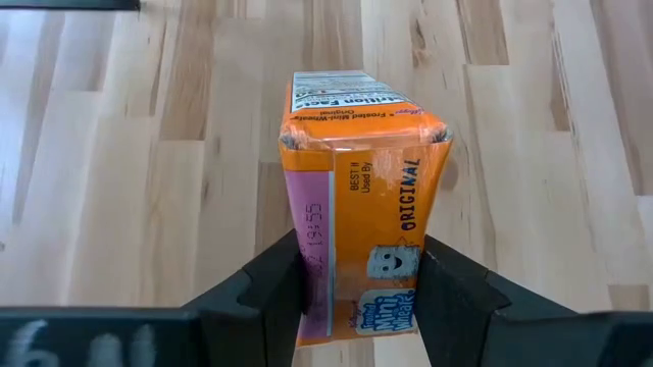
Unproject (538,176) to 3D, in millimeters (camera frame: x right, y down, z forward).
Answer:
(174, -8, 272)

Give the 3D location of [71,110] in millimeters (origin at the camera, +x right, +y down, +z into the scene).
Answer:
(-214, -63, 272)

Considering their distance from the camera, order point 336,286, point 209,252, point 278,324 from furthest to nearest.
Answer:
point 209,252
point 336,286
point 278,324

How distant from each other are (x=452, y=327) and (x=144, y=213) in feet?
0.818

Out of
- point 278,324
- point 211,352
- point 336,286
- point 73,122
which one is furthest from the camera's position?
point 73,122

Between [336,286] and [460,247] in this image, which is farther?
[460,247]

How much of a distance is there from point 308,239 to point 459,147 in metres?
0.229

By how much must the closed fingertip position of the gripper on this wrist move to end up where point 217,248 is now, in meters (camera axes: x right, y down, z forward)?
(-0.094, 0.028, 0.140)

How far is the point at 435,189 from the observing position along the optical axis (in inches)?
3.23

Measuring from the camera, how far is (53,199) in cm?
25.5

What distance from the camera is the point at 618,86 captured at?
0.295 metres

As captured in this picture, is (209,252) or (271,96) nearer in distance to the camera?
(209,252)

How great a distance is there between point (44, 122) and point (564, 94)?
0.446 metres

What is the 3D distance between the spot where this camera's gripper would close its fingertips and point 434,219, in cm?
16.8

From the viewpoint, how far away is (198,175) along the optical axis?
263 mm

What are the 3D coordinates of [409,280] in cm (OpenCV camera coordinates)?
(2.2, 2.6, 9.0)

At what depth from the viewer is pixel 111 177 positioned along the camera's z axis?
260 millimetres

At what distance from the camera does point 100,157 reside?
0.865 feet

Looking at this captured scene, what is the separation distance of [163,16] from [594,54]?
396mm

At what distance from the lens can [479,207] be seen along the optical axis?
0.265m

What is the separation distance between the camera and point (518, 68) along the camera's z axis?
0.972ft

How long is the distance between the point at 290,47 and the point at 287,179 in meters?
0.246

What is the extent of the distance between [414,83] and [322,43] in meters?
0.089

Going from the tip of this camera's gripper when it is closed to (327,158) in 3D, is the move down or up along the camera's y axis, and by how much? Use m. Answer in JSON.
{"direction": "up", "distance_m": 0.026}

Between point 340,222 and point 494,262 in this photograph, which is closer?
point 340,222

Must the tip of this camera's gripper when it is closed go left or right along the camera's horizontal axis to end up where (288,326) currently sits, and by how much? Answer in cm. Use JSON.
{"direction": "left", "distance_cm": 2.0}

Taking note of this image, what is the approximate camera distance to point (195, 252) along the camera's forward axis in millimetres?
249
